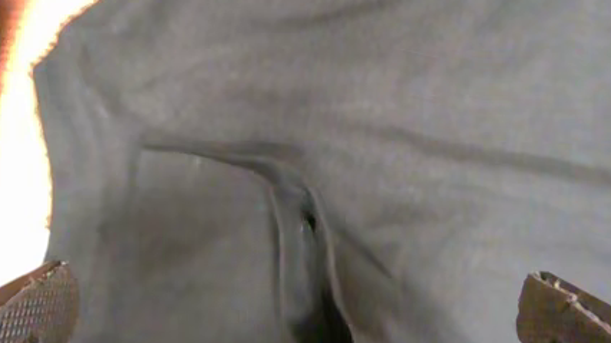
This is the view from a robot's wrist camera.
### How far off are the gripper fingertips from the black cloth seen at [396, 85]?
149 millimeters

